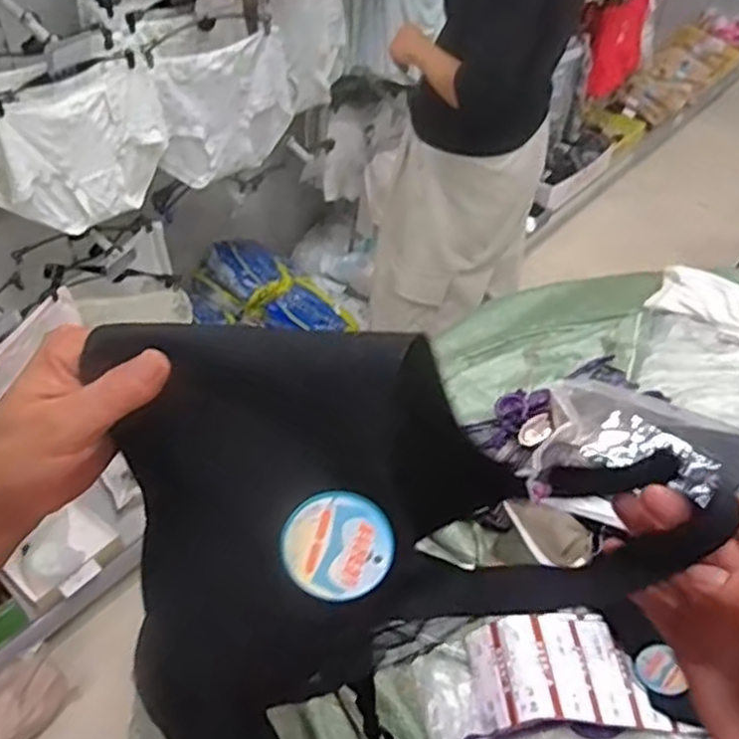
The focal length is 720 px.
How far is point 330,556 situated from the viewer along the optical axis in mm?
293

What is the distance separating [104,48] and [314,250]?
1.140 metres

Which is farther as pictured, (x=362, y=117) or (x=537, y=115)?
(x=362, y=117)

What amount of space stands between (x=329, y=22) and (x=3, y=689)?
5.563ft

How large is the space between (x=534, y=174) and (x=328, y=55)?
658 mm

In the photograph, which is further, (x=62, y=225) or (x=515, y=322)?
(x=62, y=225)

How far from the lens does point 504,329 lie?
4.014 feet

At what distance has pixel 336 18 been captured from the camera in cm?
178.2

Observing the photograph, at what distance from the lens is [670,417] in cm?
79.6

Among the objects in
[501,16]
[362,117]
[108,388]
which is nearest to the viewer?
[108,388]

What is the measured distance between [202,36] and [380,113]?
2.569ft

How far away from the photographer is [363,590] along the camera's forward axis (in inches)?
11.57

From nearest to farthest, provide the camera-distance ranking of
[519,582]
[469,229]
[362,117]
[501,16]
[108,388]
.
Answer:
[108,388] → [519,582] → [501,16] → [469,229] → [362,117]

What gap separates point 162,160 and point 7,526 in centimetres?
134.5

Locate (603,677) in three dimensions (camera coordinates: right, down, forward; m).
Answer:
(0.205, 0.271, 0.629)

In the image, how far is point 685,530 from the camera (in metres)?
0.313

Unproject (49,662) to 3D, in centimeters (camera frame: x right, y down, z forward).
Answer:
(-71.0, 65.1, 152.4)

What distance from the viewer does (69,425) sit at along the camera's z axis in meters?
0.294

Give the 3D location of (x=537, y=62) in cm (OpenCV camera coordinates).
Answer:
(28.7, -52.6, 128.3)

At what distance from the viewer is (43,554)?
1.574 m

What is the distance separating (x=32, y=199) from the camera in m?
1.302

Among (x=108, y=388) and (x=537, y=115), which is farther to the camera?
(x=537, y=115)

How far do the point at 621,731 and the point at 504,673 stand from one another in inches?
4.10
